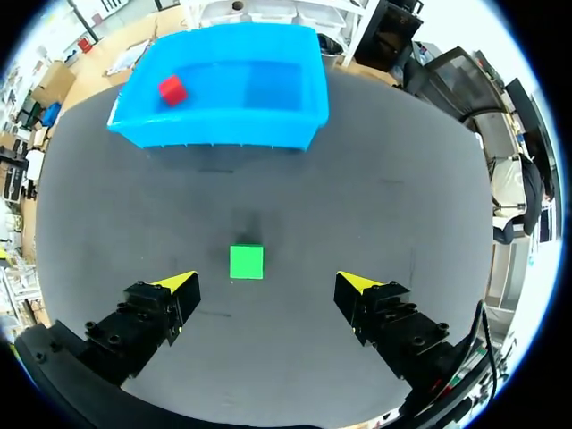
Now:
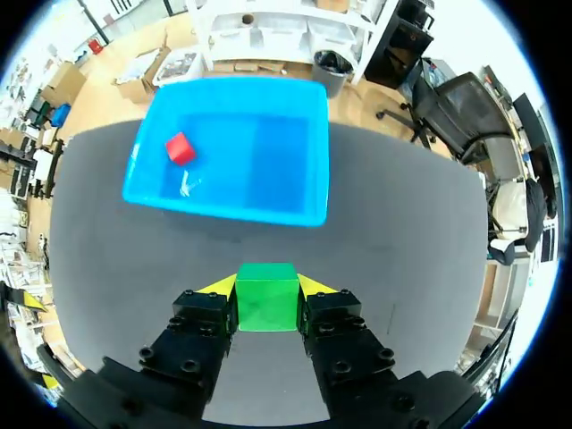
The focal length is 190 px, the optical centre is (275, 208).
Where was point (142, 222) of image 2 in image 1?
[126, 168]
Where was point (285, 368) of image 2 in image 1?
[290, 338]
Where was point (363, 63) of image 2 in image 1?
[353, 46]
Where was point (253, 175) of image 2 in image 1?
[246, 107]
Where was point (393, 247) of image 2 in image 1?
[401, 183]
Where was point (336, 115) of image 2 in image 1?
hidden
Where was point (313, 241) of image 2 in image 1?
[313, 170]
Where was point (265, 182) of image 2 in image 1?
[259, 113]
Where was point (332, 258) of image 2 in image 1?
[336, 189]
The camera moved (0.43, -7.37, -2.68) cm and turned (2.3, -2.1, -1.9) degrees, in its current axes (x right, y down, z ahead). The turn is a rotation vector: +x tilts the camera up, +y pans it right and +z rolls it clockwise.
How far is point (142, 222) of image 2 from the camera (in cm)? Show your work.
Same point in image 1: (126, 168)
Lens distortion: too large to triangulate
Depth by eye ≈ 22.8 cm
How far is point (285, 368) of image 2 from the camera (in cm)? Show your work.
Same point in image 1: (290, 338)
Lens distortion: too large to triangulate
Depth by eye ≈ 19.9 cm
